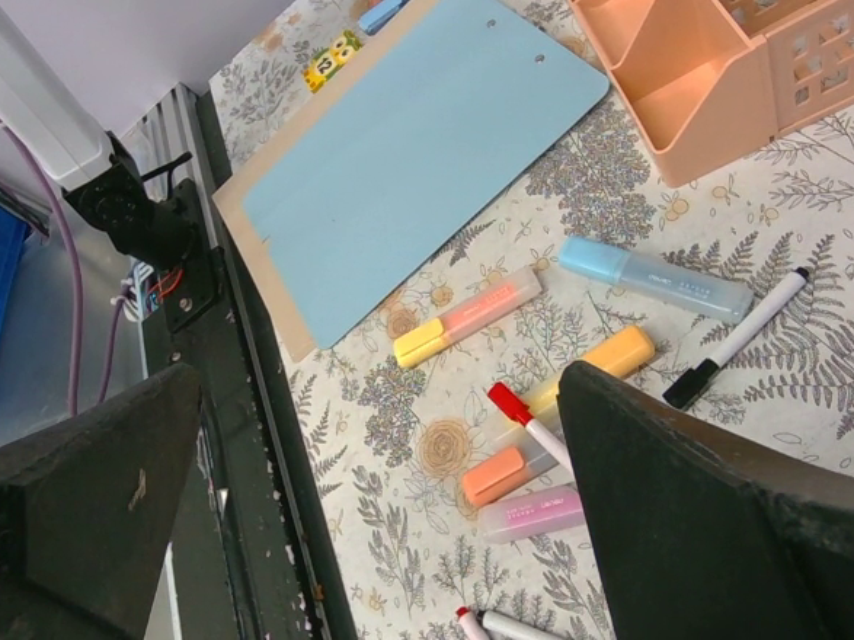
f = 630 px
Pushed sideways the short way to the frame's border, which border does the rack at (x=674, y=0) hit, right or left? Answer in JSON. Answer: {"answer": "right"}
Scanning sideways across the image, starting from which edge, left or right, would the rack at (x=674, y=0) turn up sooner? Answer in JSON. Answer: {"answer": "right"}
